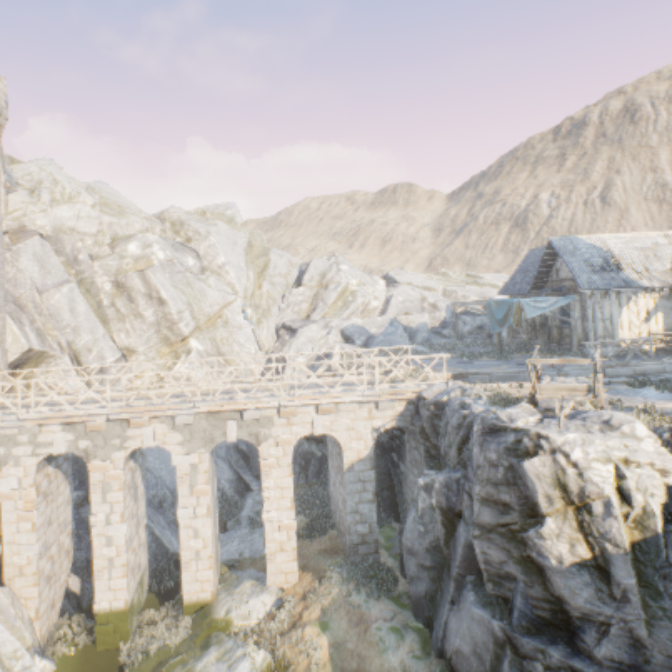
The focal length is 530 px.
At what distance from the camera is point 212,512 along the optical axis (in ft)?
66.3

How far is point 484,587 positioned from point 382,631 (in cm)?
409

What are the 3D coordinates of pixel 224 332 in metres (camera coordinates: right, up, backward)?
(-7.88, 0.33, -36.60)

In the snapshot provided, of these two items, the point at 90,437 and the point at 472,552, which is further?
the point at 90,437

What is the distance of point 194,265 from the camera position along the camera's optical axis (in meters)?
37.3

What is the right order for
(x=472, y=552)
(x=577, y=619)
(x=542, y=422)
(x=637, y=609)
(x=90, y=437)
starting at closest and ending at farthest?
(x=637, y=609), (x=577, y=619), (x=542, y=422), (x=472, y=552), (x=90, y=437)

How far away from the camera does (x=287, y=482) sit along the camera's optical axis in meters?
19.7

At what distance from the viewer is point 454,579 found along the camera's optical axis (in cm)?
1546

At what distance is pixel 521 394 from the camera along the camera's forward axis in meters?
19.0

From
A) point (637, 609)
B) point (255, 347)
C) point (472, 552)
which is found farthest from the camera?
point (255, 347)

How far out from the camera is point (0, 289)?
23113mm

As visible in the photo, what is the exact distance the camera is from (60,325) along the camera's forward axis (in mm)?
28538

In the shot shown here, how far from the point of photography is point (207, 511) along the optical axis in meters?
19.3

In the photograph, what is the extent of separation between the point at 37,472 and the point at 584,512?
17.0 metres

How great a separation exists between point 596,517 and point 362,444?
9.47 m

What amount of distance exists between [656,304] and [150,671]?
2822 cm

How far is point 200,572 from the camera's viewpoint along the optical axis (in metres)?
19.4

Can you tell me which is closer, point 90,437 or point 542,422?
point 542,422

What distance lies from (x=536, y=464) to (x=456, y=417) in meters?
4.27

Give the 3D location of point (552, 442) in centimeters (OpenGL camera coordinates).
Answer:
(468, -227, -1243)

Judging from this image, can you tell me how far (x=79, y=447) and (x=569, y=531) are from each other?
15.2 metres

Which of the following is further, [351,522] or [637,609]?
[351,522]

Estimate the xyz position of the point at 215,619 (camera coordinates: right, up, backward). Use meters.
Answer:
(-4.11, -9.39, -18.49)
